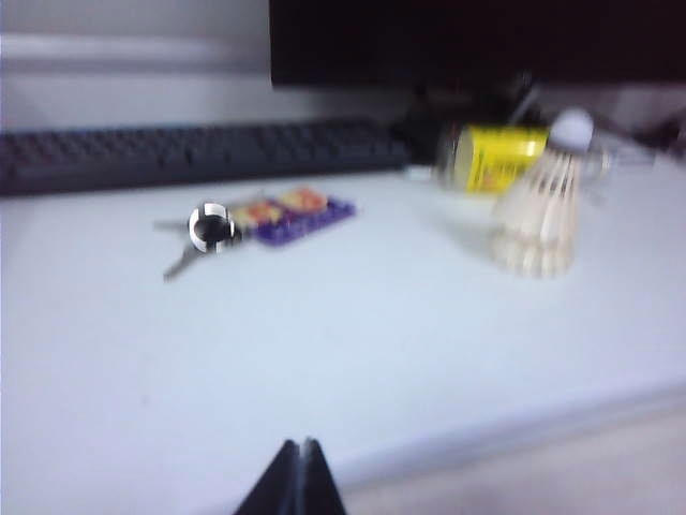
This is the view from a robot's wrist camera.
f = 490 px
Relative to the camera, is the stacked balls at pixel (540, 210) farther off than the bottle at pixel (495, 158)? Format: JSON Answer: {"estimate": false}
Estimate depth: the keys at pixel (203, 234). I need it in mm. Format: JSON Answer: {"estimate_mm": 362}
Which is the closer of the two, the spot at (272, 329) or the dark keyboard at pixel (192, 156)? Format: JSON Answer: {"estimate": "spot at (272, 329)"}
Which of these is closer to the viewer: the spot at (69, 181) or the spot at (118, 122)? Format: JSON Answer: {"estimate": "spot at (69, 181)"}
Which of the spot at (175, 107) or the spot at (662, 317) is the shorter distance from the camera? Format: JSON Answer: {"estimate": "spot at (662, 317)"}
